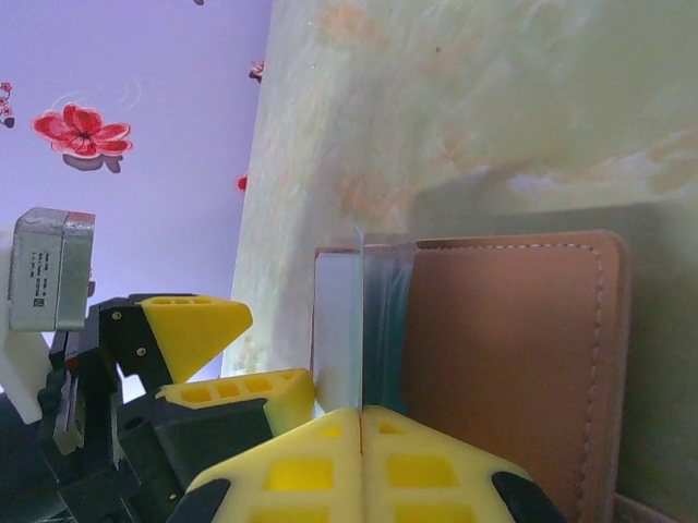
[request] What's the distance from my viewpoint to the spot at pixel (192, 63)?
A. 95.0 cm
B. 62.8 cm
[reply] B.
[request] From where this photo was taken, how far away is the spot at pixel (553, 180)?
A. 13.8 cm
B. 9.0 cm
[reply] B.
[request] Answer this for the image: the spot at pixel (678, 355) closer to the camera than the spot at pixel (216, 216)?
A. No
B. Yes
[reply] B.
[request] depth from camera for the spot at pixel (414, 161)
A. 8.2 cm
B. 14.8 cm
[reply] B.
[request] Quick one: depth of the spot at pixel (326, 444)?
A. 10.8 cm
B. 7.4 cm
C. 5.1 cm
[reply] B.
